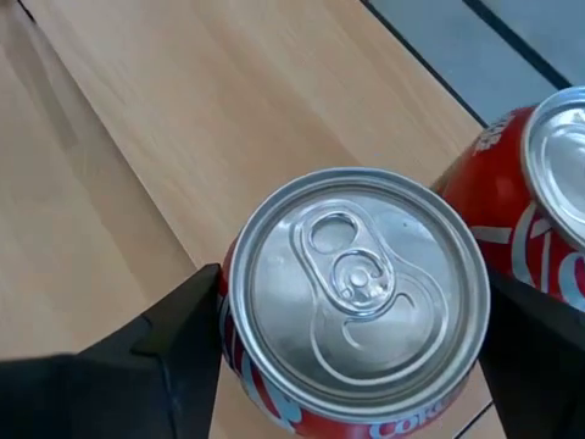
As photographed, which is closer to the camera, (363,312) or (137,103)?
(363,312)

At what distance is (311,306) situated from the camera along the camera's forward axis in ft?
0.28

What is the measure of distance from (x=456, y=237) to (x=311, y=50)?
0.21 meters

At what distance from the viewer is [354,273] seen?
0.279 feet

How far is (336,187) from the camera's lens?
97 millimetres

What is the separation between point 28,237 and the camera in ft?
0.81

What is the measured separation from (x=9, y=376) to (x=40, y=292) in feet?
0.77

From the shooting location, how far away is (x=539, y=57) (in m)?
1.51

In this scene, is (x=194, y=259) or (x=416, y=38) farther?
(x=416, y=38)

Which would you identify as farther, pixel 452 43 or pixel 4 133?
pixel 452 43

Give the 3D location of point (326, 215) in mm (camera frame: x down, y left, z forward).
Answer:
(-1, -8, 92)

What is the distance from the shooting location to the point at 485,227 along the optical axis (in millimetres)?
114

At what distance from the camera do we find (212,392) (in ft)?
0.31

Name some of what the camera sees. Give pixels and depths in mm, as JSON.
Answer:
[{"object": "red cola can", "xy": [356, 287], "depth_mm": 84}]

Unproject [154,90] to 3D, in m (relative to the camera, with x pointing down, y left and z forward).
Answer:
(-0.078, 0.083, 0.241)

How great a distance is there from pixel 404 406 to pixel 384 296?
0.02 meters

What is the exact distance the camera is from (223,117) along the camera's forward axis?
240 mm

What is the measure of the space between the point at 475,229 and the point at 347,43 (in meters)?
0.20
